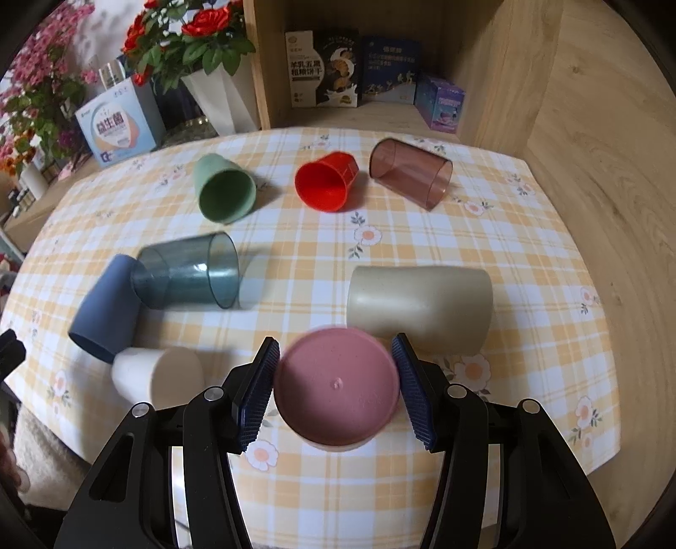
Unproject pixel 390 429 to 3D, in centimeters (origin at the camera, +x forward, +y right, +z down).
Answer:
(17.9, 4.5, 11.8)

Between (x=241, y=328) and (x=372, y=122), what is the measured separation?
0.531m

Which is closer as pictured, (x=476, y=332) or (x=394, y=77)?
(x=476, y=332)

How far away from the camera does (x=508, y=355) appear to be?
20.7cm

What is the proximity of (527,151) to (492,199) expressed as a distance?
0.241m

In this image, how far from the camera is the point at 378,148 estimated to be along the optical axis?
299 millimetres

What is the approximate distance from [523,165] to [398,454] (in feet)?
1.867

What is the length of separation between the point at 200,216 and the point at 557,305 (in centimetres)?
48.1

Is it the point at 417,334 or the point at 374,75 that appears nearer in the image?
the point at 417,334

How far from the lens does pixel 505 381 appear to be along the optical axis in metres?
0.194

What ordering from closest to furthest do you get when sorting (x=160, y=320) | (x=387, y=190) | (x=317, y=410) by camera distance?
(x=317, y=410), (x=160, y=320), (x=387, y=190)

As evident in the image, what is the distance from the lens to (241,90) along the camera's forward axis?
384mm

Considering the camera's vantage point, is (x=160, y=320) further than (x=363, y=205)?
No

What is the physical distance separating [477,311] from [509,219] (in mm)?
244

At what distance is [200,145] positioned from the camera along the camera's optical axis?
0.441 metres

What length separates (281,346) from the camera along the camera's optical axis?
218 millimetres

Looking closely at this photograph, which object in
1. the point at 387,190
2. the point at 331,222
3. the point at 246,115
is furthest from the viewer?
the point at 246,115

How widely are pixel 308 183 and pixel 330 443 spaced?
0.938ft

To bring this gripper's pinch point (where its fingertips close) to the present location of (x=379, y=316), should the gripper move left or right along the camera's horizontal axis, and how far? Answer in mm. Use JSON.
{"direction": "right", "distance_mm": 32}

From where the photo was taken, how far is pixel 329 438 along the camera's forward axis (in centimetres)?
8.7

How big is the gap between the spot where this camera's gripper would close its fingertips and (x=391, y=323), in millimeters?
69

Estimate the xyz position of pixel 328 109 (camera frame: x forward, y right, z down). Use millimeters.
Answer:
(568, -15, -440)

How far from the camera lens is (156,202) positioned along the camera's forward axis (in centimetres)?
34.2

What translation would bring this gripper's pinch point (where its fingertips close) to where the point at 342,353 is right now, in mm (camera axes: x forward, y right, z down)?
(-20, 2, -5)

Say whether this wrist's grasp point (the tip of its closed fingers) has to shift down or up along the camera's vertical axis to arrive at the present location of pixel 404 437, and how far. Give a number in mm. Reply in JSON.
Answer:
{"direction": "down", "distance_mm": 88}

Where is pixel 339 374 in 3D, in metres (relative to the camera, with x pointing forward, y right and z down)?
(0.104, 0.003, 0.039)

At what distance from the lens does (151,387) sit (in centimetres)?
13.4
